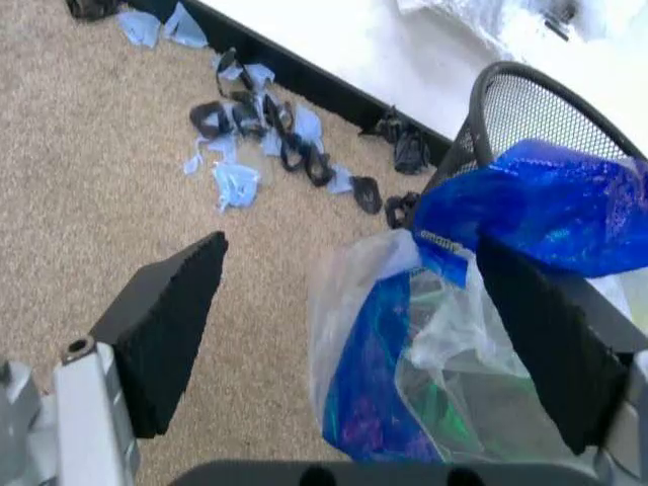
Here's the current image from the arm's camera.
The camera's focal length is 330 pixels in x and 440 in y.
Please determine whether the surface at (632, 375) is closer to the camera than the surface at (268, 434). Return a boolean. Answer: true
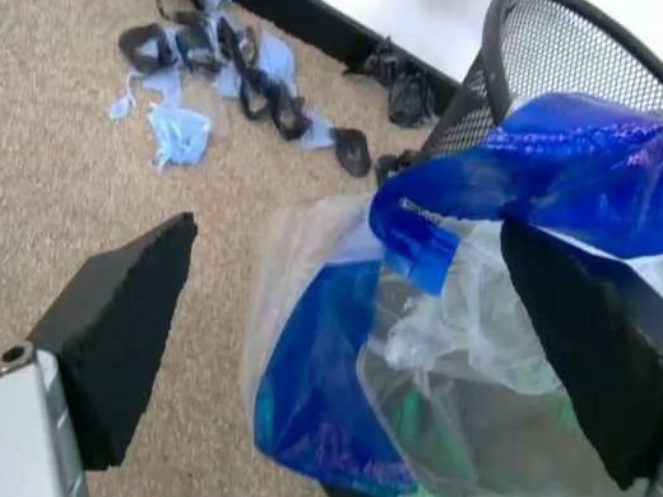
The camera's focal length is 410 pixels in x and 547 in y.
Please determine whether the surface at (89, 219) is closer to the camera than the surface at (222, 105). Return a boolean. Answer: true
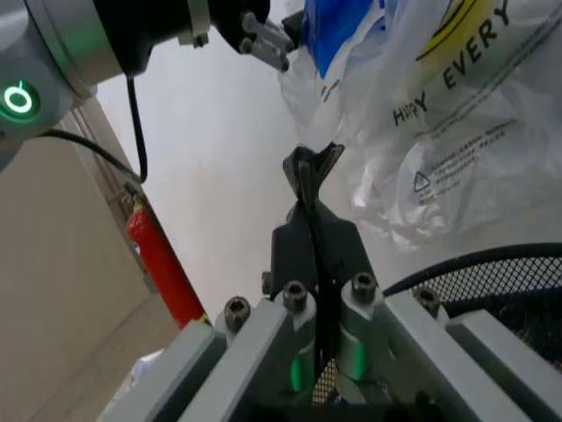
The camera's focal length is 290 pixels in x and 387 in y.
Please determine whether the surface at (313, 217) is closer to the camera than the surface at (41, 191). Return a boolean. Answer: true
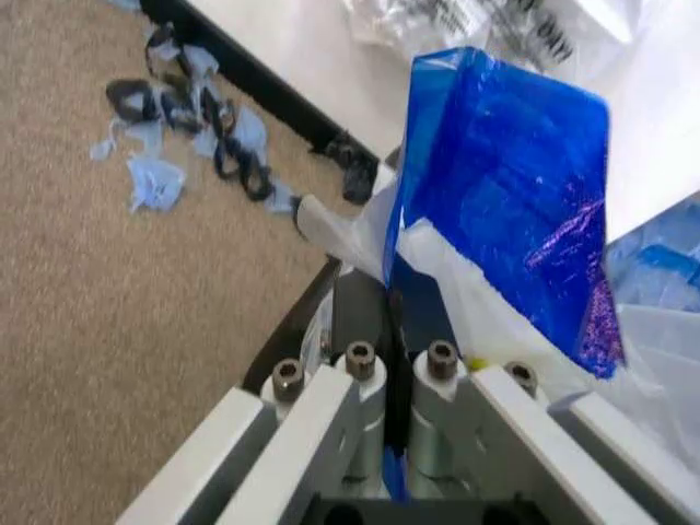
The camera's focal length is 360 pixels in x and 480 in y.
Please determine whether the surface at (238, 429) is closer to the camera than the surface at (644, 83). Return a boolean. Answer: true
